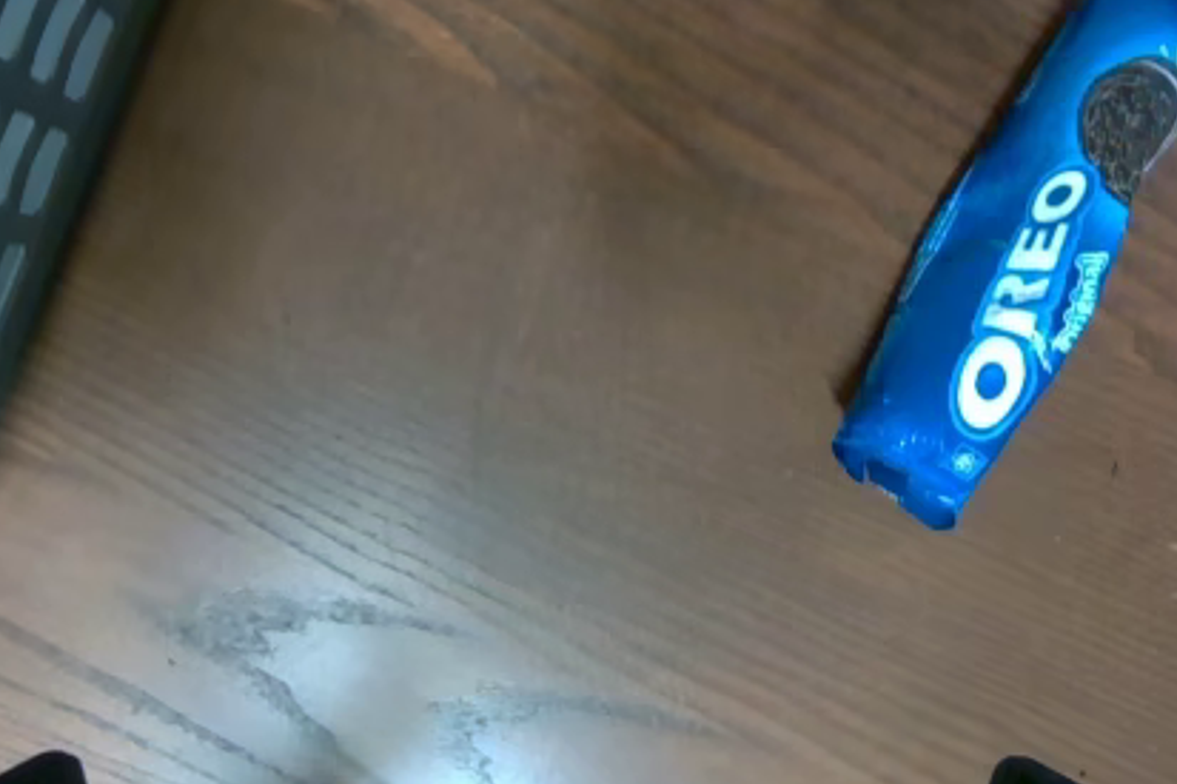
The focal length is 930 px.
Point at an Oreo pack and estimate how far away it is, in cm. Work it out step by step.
Location: (1161, 35)
Edges: (962, 183), (1106, 274)
Size in pixels = √((1106 - 962)² + (274 - 183)²) = 170 px
Real size ≈ 5.4 cm
Distance from the camera = focal length × real size / size in pixels = 930 × 5.4 / 170 = 29.5 cm
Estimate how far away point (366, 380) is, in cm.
32.9
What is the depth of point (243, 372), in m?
0.329
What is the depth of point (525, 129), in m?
0.317
